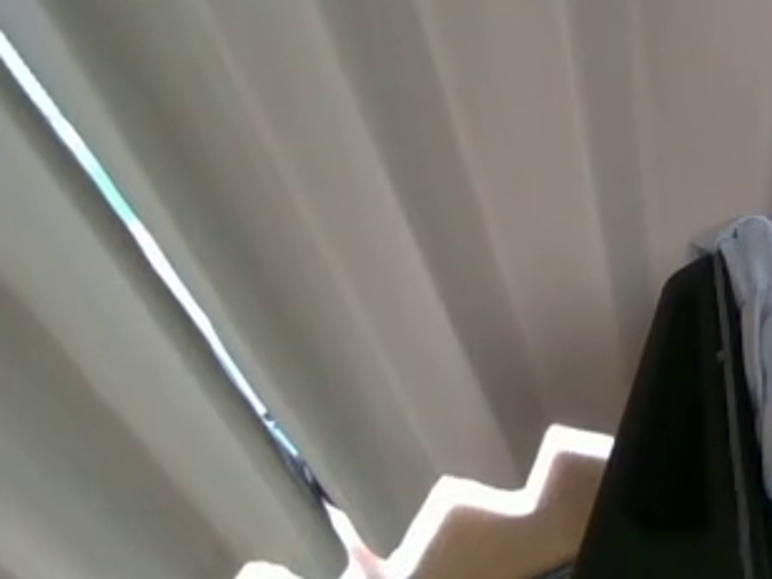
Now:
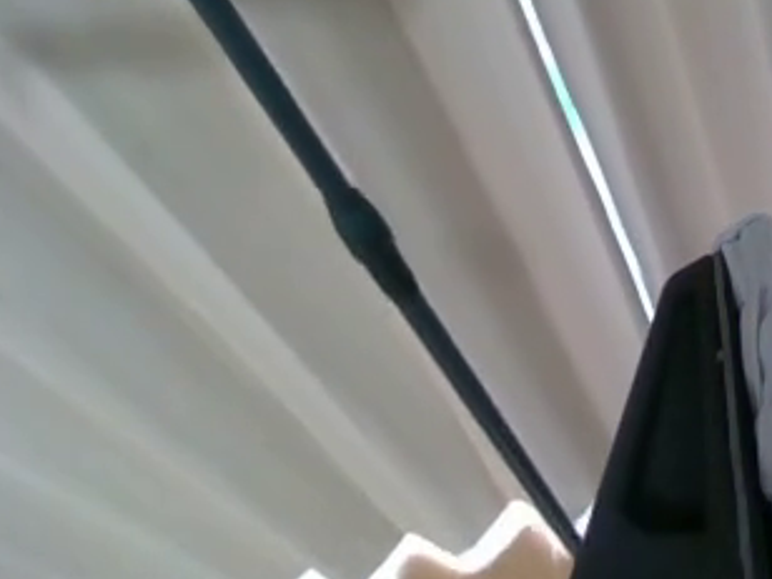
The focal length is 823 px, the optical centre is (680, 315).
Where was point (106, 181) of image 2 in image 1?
out of view
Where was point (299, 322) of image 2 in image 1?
out of view
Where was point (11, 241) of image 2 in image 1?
out of view
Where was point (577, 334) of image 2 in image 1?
[134, 405]
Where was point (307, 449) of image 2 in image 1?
out of view
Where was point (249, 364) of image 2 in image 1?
out of view
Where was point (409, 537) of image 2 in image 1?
out of view
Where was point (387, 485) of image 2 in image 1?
out of view
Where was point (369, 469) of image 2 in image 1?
out of view
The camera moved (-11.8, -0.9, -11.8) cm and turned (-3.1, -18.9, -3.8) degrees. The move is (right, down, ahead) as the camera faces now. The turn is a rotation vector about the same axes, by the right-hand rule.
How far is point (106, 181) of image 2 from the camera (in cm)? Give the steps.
Match in image 1: out of view, so can't triangulate
Depth ≈ 74.9 cm
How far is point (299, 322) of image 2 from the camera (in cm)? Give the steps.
Match in image 1: out of view, so can't triangulate
Depth ≈ 90.5 cm
